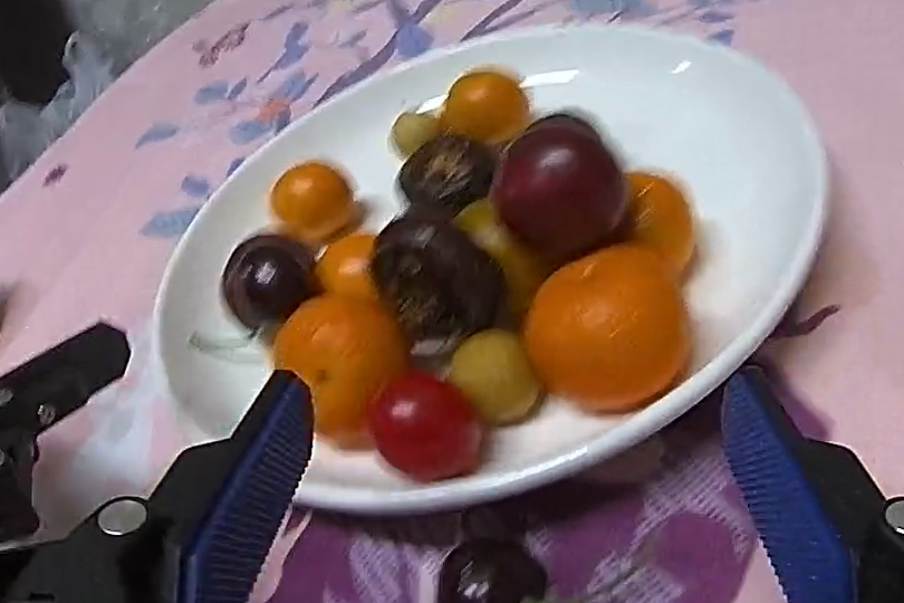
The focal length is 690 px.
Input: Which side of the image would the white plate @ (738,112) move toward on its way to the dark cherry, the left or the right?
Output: left
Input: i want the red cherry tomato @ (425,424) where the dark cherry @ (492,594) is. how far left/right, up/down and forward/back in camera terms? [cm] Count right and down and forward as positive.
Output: 1.7, 3.6, -2.2
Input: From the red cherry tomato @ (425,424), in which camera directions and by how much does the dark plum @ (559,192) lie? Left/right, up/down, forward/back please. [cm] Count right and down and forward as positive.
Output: 3.4, -5.8, 1.9
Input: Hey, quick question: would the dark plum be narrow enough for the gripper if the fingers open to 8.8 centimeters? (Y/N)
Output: Y.
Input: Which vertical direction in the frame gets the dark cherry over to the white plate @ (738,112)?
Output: up
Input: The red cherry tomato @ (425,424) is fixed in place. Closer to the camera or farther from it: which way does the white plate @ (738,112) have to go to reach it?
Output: closer
